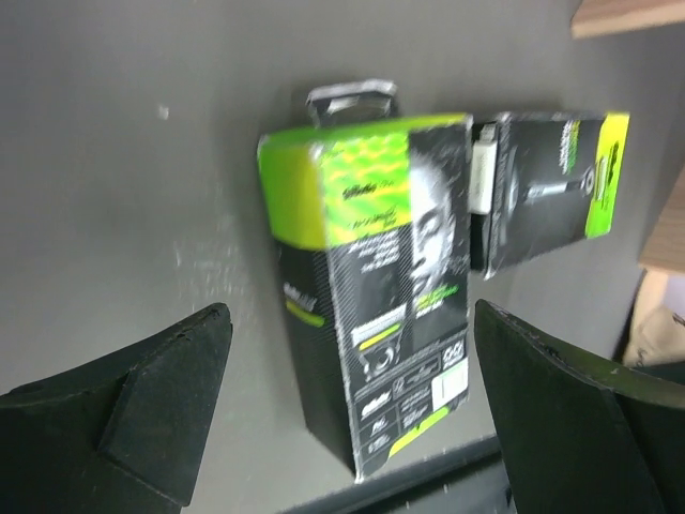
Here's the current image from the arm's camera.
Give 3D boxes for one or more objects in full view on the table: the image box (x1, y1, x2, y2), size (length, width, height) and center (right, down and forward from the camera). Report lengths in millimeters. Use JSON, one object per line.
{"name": "black and green box", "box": [258, 115, 471, 481], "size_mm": [177, 98, 55], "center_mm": [16, 17, 234]}

